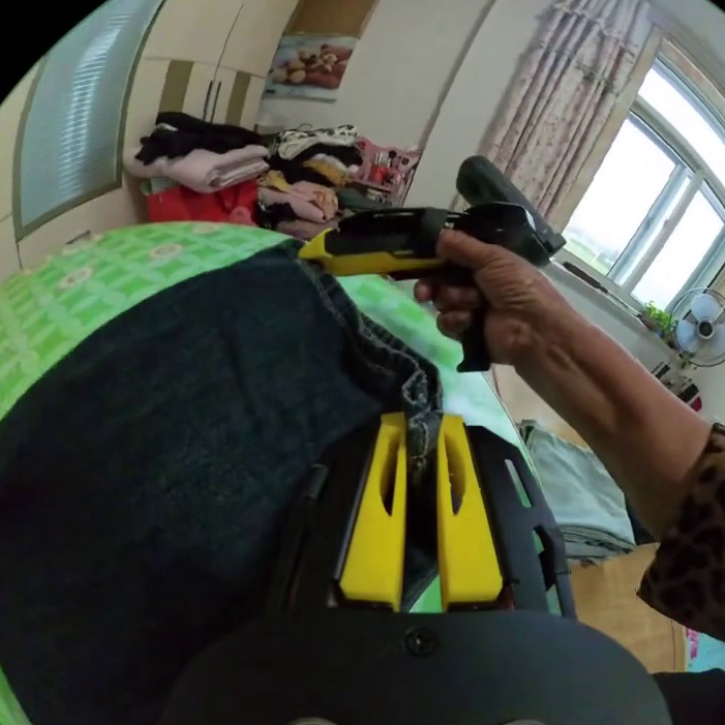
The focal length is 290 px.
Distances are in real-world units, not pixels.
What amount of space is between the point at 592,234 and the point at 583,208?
0.208 meters

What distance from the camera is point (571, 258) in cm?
165.3

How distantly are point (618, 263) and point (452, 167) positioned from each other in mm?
1463

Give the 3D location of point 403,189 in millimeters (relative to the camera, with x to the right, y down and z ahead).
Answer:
(209, -1040, 1594)

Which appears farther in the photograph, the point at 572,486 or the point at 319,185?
the point at 319,185

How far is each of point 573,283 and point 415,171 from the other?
1.226 meters

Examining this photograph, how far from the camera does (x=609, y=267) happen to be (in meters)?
1.678

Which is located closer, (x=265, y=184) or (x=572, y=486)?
(x=572, y=486)

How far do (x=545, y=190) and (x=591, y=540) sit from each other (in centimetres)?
164.6

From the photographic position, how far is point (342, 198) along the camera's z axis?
54.84 inches

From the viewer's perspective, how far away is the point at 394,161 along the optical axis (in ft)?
5.064

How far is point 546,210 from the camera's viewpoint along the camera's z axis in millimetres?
1311

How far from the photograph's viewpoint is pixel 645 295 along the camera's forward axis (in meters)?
1.598

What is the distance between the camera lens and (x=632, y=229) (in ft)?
4.830

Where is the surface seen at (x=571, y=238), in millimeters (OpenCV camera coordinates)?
(1443, -980, 1683)

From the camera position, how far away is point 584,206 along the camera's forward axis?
60.13 inches

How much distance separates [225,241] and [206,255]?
8.2 centimetres

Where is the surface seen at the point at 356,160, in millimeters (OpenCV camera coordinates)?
(-69, -1088, 1393)

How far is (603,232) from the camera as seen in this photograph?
5.161 feet

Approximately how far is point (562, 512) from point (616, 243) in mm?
2237
